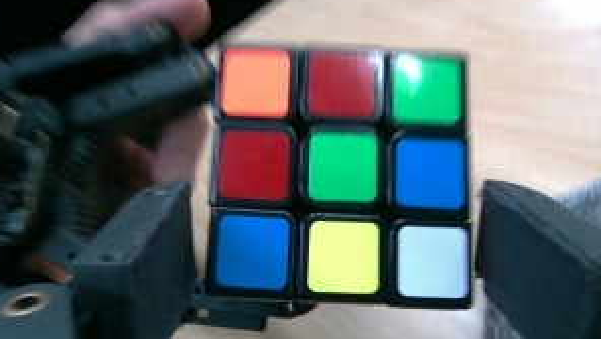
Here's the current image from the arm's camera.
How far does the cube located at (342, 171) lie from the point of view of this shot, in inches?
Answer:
4.4
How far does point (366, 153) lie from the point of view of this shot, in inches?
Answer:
4.5
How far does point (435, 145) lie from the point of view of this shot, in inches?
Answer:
4.4
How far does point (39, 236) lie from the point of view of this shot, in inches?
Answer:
5.4
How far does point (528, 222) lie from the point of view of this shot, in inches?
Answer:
3.1
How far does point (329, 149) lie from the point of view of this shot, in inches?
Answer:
4.5
